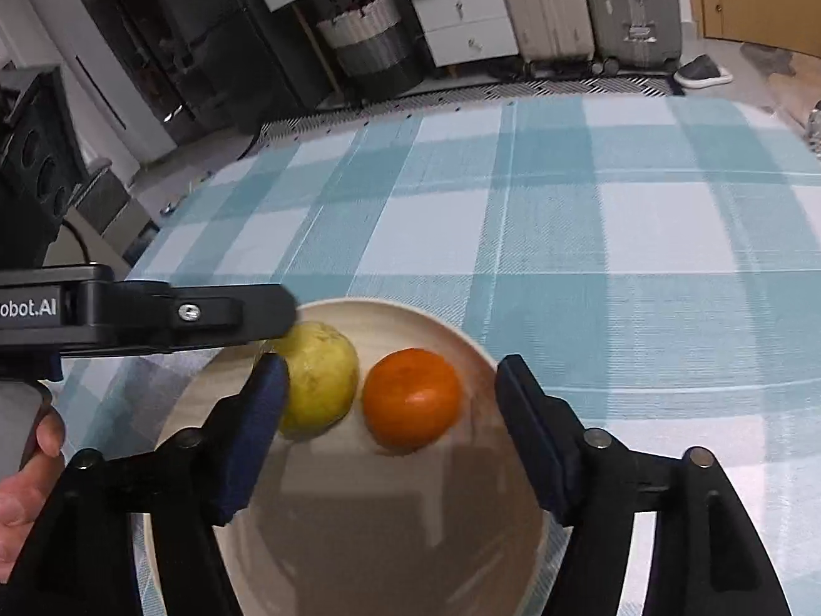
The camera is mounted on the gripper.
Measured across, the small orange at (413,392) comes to 39 millimetres.
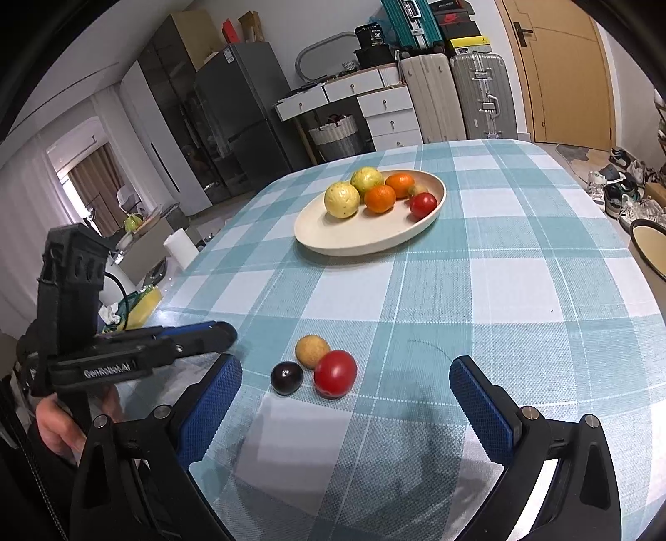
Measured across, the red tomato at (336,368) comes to 26 millimetres.
